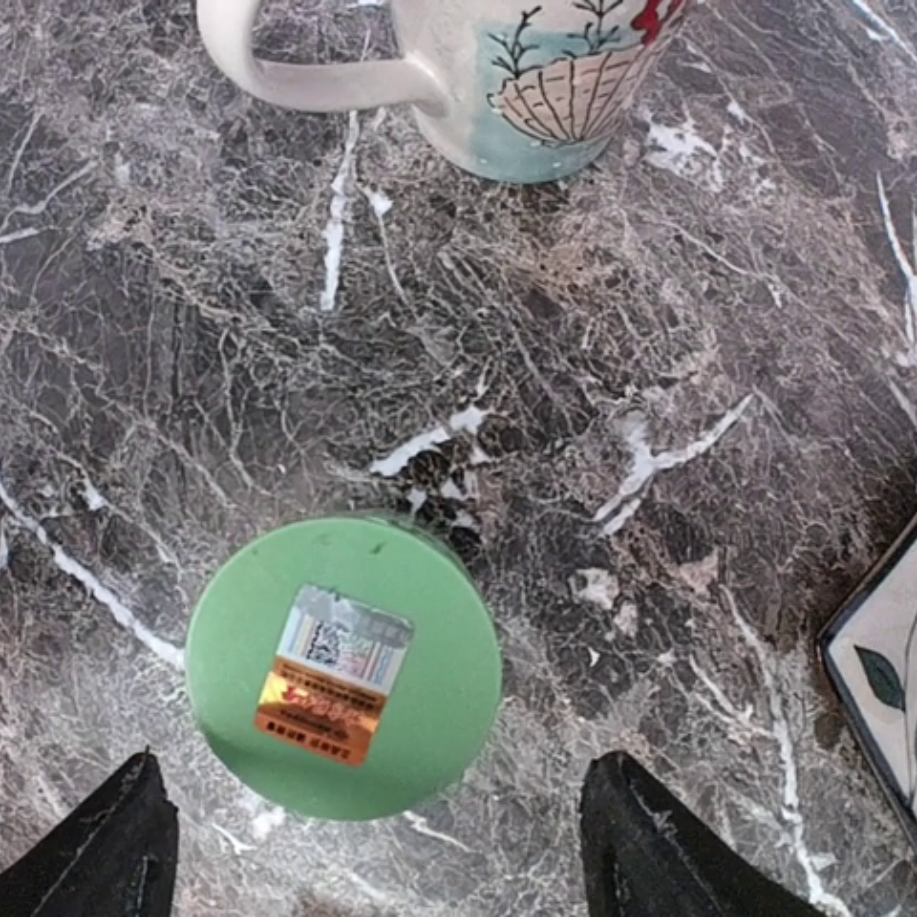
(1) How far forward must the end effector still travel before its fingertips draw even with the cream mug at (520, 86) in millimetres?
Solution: 108
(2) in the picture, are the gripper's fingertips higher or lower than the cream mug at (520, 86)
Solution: lower
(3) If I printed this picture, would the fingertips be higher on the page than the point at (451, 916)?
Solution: yes
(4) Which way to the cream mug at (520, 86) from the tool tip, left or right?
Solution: right
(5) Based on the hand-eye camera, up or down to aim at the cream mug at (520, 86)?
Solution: up
